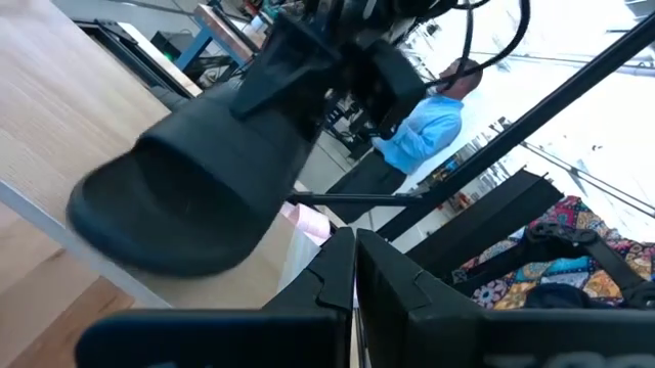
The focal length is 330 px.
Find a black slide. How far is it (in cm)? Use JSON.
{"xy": [174, 208], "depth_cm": 19.9}
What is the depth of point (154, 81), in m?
0.667
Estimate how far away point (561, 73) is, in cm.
327.3
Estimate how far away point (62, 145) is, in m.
0.217
